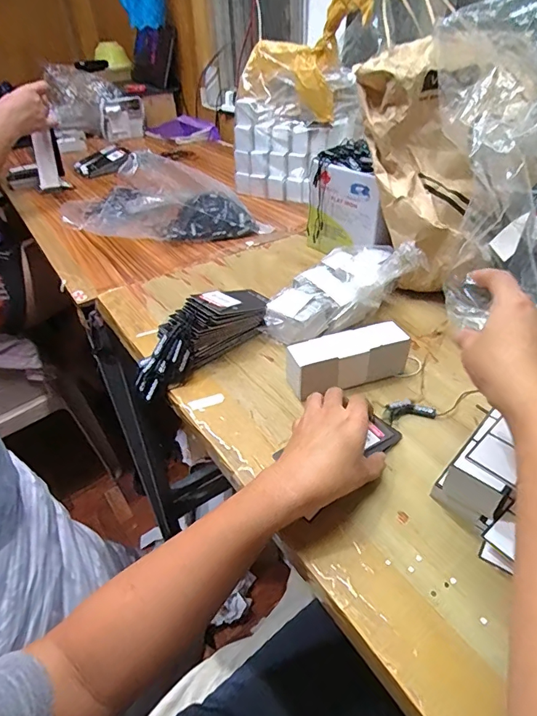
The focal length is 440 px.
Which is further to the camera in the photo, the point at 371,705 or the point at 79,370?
the point at 79,370

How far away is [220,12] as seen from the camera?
3.968 feet

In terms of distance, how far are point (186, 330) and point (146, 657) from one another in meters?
0.278

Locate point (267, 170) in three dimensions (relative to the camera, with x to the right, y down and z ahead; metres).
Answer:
(-0.002, -0.380, 0.894)

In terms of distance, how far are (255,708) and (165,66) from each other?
5.332ft

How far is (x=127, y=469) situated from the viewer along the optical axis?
4.383 feet

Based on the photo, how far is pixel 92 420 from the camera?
1286mm

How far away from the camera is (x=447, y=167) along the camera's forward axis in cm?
55.0

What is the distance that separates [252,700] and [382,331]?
0.373 metres

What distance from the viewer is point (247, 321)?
49.9 centimetres

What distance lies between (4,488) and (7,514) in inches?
1.33

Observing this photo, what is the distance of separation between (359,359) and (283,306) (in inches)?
4.67

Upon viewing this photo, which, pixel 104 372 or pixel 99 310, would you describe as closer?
pixel 99 310

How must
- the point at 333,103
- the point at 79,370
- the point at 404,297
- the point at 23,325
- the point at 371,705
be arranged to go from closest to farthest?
the point at 371,705 < the point at 404,297 < the point at 333,103 < the point at 23,325 < the point at 79,370

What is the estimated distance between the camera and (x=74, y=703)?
0.271 m

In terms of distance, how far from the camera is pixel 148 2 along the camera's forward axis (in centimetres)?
124.6

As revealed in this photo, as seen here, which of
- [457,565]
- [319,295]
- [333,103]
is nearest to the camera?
[457,565]

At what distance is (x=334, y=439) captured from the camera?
322 millimetres

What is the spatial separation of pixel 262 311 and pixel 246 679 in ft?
1.238

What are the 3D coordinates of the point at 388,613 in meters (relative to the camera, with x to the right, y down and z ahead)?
(0.079, 0.167, 0.288)

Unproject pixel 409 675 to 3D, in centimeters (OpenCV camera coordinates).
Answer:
(8.4, 18.8, 26.1)

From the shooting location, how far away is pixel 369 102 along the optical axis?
0.527 metres
